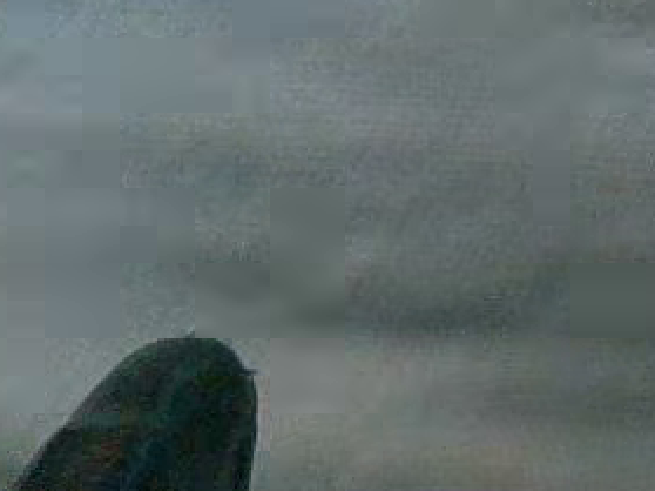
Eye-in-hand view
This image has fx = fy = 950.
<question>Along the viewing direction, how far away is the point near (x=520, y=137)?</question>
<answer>roughly 14.4 centimeters</answer>
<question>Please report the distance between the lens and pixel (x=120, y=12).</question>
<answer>roughly 16.4 centimeters</answer>
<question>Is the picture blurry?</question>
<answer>Yes, the picture is blurry and lacks fine detail.</answer>
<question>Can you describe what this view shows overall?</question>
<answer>The picture is mostly a blurry, plain surface with soft, faint bands running across it. A rounded shape, probably part of the gripper, pokes in at the lower left. No other distinct object stands out.</answer>
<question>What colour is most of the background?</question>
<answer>Most of the background is grey.</answer>
